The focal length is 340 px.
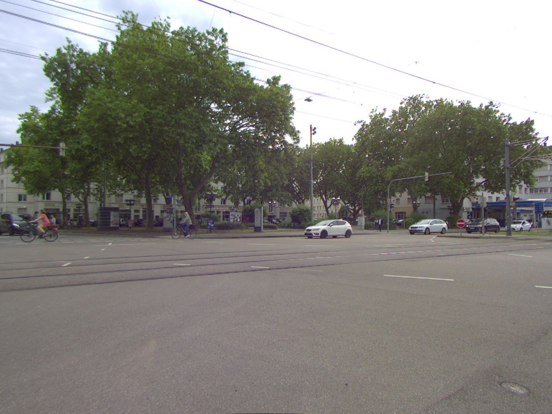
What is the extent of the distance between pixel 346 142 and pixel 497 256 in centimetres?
6981

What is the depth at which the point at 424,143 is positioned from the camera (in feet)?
190

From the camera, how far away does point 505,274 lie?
805 cm

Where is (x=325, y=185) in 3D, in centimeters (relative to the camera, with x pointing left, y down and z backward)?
(-1065, -458, -7388)

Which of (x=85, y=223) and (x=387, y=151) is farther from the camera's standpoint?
(x=387, y=151)

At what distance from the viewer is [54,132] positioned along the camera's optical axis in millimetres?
33170

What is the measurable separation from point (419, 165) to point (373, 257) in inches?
1789

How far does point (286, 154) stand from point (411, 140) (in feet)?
131

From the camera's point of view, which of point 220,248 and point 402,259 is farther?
point 220,248

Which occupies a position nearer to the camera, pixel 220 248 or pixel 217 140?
pixel 220 248

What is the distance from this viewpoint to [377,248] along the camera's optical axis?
13.8 meters

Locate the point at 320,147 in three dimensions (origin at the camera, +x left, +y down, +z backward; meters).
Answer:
(-9.66, -12.41, -74.36)

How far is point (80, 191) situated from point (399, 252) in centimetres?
5919

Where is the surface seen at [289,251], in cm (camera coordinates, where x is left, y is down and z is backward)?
(-49, 158, -1255)

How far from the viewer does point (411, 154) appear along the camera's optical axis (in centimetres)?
5265

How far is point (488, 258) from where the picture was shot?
35.6 feet

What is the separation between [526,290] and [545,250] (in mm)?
8914

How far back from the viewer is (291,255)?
11310 mm

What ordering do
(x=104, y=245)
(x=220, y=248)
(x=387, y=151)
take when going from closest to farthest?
1. (x=220, y=248)
2. (x=104, y=245)
3. (x=387, y=151)

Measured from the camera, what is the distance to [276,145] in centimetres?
3341

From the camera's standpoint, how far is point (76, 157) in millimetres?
39740

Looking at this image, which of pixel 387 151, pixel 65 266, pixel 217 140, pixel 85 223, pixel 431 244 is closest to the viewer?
pixel 65 266

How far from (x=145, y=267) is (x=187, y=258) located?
180cm
